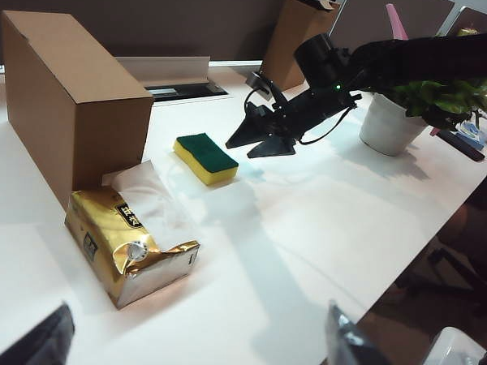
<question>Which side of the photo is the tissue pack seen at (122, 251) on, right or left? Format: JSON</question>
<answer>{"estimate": "left"}</answer>
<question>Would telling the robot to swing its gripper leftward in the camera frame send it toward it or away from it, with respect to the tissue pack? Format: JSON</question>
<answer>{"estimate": "toward it"}</answer>
